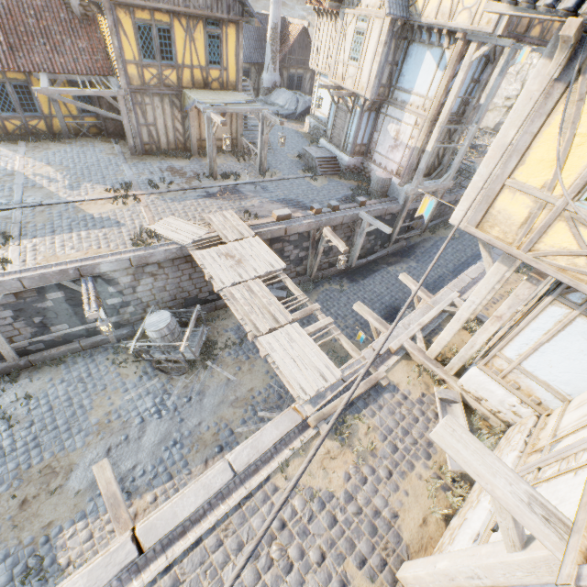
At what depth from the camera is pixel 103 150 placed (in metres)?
15.4

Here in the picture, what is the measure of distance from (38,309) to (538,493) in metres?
12.3

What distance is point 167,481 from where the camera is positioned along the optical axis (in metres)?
8.20

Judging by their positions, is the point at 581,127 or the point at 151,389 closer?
the point at 581,127

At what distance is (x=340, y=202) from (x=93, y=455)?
1390cm

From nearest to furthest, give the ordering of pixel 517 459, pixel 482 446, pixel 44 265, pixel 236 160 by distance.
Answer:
pixel 482 446
pixel 517 459
pixel 44 265
pixel 236 160

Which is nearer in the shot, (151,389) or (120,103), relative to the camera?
(151,389)

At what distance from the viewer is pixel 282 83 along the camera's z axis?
26.9 meters

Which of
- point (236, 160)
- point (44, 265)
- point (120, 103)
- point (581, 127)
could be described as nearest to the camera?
point (581, 127)

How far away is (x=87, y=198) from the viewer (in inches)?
465

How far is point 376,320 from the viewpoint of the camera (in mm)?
9023

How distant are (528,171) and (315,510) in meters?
6.84

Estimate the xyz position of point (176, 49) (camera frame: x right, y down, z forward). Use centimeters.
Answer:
(-539, -1126, 1352)

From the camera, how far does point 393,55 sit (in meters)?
13.6

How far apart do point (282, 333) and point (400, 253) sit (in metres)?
12.0

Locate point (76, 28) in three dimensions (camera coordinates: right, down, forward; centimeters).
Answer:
(-1060, -1293, 1434)

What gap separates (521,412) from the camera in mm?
6559

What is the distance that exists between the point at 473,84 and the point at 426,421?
50.0ft

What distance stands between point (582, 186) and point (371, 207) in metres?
11.0

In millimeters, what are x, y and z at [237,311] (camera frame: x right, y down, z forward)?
(-1631, 517, 8484)

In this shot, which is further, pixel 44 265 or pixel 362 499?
pixel 44 265

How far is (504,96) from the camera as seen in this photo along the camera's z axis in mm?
36625

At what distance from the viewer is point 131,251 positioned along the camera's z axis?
9891 mm
